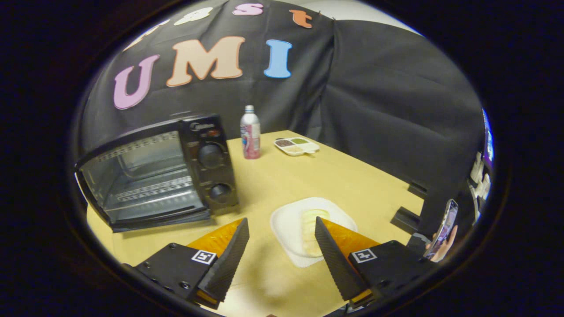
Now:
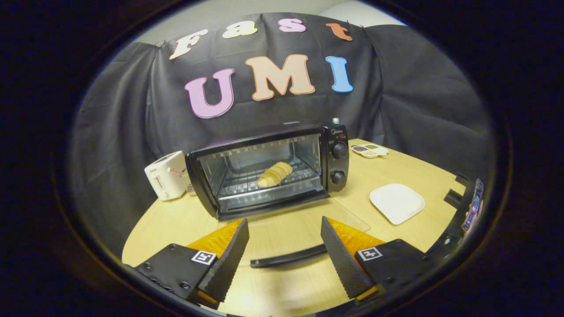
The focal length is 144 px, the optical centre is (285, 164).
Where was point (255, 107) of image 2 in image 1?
[170, 94]
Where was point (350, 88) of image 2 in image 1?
[287, 74]
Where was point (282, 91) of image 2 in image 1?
[201, 76]
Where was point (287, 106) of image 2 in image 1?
[206, 93]
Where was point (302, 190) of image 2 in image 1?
[182, 205]
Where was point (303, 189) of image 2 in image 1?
[182, 203]
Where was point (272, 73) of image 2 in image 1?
[196, 56]
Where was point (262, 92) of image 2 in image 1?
[179, 77]
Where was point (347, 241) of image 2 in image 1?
on the gripper
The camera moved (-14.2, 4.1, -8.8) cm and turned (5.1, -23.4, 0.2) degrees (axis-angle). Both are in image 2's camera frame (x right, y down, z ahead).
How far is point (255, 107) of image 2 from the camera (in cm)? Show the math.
Match in image 1: (170, 94)
Lens distortion: too large to triangulate
Depth ≈ 70.7 cm
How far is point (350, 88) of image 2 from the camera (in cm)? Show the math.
Match in image 1: (287, 74)
Lens distortion: too large to triangulate
Depth ≈ 73.8 cm
